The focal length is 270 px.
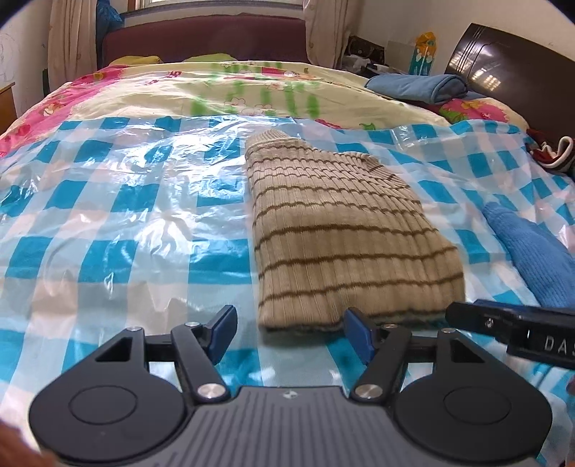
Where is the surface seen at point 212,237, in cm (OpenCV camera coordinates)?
(-7.7, -1.1, 26.3)

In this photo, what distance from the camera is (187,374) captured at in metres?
0.066

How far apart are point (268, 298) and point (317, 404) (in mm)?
140

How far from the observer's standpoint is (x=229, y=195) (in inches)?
12.39

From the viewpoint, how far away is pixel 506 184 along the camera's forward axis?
0.457 meters

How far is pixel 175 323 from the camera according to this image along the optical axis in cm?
19.4

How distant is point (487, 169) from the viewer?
47.4 cm

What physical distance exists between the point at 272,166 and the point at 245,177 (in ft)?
0.202

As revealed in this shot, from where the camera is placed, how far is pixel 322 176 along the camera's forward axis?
0.914 feet

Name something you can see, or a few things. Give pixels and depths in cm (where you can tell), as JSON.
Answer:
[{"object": "blue knitted garment", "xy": [532, 248]}, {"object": "glossy blue-and-white checked plastic sheet", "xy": [126, 201], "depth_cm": 28.3}]

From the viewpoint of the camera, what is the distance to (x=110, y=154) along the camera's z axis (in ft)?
1.107

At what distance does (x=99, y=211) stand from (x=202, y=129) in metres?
0.253

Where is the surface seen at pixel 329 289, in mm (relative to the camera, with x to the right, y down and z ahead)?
(31, 31, 202)

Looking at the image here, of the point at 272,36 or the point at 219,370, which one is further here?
the point at 272,36

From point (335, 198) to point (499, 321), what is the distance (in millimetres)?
177

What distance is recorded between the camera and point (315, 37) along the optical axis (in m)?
1.529

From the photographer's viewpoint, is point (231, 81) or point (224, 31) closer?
point (231, 81)

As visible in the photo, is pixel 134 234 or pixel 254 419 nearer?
pixel 254 419
